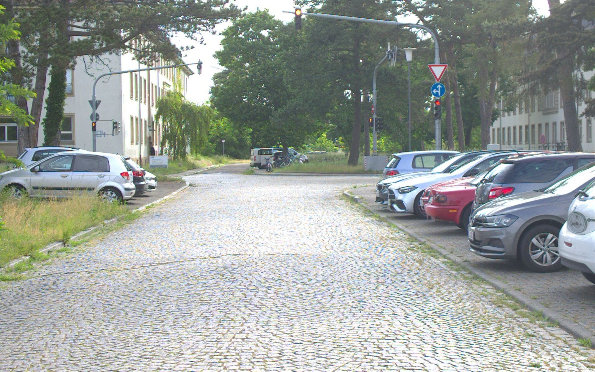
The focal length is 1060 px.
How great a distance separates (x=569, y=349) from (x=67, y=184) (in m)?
20.9

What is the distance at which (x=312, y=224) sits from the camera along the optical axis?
21415mm

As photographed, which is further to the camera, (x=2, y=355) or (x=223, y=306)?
(x=223, y=306)

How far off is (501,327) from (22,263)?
23.9 feet

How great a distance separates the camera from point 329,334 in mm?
8643

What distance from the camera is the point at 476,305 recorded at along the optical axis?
35.6 feet

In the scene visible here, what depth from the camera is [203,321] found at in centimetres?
934

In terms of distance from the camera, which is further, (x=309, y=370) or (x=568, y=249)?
(x=568, y=249)

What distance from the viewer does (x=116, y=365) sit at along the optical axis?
752cm

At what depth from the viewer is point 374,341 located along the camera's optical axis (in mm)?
8366

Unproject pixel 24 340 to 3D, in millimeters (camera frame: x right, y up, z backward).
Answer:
(-2197, -1272, -8594)

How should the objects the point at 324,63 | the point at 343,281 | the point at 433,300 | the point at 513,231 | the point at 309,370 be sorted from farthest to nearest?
the point at 324,63, the point at 513,231, the point at 343,281, the point at 433,300, the point at 309,370

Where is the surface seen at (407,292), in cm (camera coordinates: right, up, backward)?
(120, -118, -1144)

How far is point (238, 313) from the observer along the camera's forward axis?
9.85 meters

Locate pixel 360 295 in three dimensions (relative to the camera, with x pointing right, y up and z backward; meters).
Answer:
(0.68, -1.17, -11.10)

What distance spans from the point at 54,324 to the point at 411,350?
3284 mm

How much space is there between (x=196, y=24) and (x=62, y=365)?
42.7 meters

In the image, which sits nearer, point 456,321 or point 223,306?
point 456,321

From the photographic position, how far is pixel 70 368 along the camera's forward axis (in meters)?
7.42

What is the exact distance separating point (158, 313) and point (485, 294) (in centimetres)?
393

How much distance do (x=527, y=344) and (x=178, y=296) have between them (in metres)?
3.90

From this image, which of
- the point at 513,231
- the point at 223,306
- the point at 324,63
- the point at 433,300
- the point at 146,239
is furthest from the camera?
the point at 324,63

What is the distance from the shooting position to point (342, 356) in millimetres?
7704
